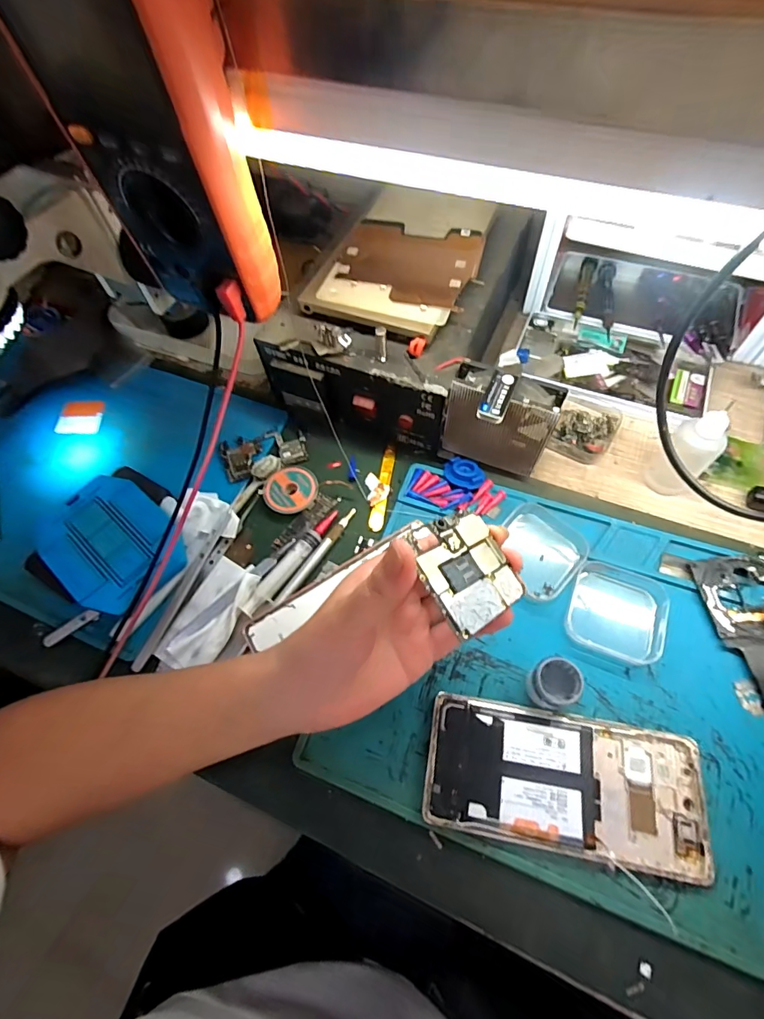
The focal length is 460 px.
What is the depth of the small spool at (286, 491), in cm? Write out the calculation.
Edges: (262, 491), (318, 491)
Physical span parallel to the image plane ≈ 4.8 cm
Span in pixels = 318 − 262 = 56 px
Distance = focal length × physical span ÷ span in pixels = 460 × 4.8 ÷ 56 = 39.4 cm
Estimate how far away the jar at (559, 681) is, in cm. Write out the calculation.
Edges: (527, 684), (584, 684)
Physical span parallel to the image plane ≈ 3.8 cm
Span in pixels = 584 − 527 = 57 px
Distance = focal length × physical span ÷ span in pixels = 460 × 3.8 ÷ 57 = 30.7 cm
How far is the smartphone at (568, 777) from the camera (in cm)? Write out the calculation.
Edges: (426, 766), (707, 817)
Physical span parallel to the image plane ≈ 17.7 cm
Span in pixels = √((707 − 426)² + (817 − 766)²) = 286 px
Distance = focal length × physical span ÷ span in pixels = 460 × 17.7 ÷ 286 = 28.5 cm
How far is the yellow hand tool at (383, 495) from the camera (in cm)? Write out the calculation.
Edges: (389, 447), (372, 532)
Physical span parallel to the image plane ≈ 7.5 cm
Span in pixels = √((389 − 372)² + (532 − 447)²) = 87 px
Distance = focal length × physical span ÷ span in pixels = 460 × 7.5 ÷ 87 = 39.7 cm
